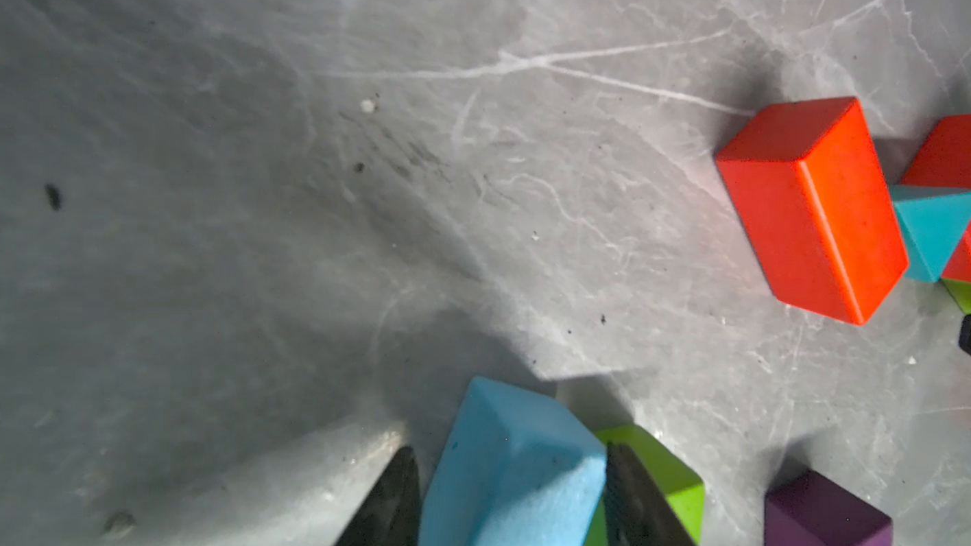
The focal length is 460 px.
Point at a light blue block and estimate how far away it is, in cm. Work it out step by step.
Location: (934, 212)
Opposite edges: (931, 282), (937, 188)
Size in the image = sqrt((937 - 931)^2 + (282 - 188)^2) = 94 px
Physical size: about 3.0 cm
Depth = focal length * physical size / size in the image = 460 * 3.0 / 94 = 14.7 cm
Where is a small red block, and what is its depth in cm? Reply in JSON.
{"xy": [801, 169], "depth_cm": 12.4}
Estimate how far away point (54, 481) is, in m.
0.09
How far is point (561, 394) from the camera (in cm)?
13.2
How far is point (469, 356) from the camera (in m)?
0.12
